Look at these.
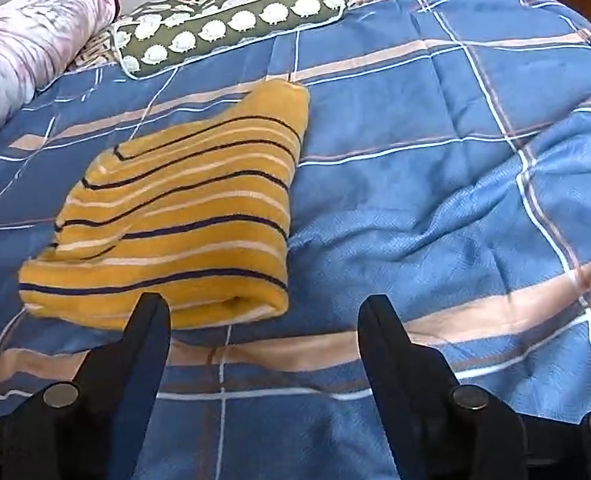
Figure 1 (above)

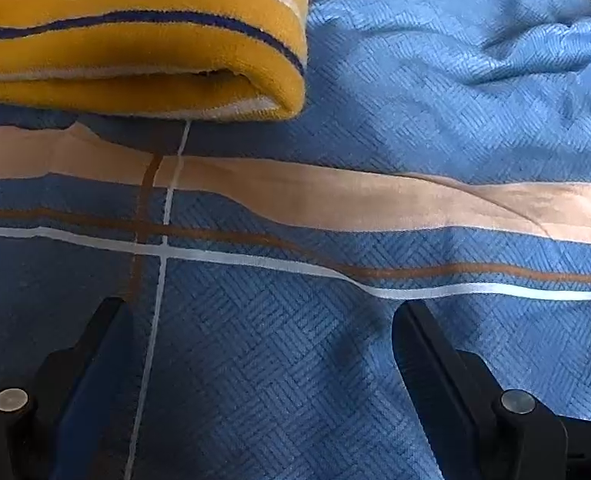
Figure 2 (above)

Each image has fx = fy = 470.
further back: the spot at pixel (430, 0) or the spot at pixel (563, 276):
spot at pixel (430, 0)
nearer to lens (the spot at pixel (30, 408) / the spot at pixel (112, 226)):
spot at pixel (30, 408)
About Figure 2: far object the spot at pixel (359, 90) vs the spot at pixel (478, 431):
spot at pixel (359, 90)
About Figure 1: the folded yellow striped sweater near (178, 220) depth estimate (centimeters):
32
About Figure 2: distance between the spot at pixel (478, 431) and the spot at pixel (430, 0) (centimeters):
21
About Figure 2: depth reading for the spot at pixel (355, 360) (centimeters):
13
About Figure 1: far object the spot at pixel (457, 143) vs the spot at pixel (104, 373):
spot at pixel (457, 143)
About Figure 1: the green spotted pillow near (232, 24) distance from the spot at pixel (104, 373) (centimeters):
73
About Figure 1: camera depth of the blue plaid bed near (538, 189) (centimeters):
32
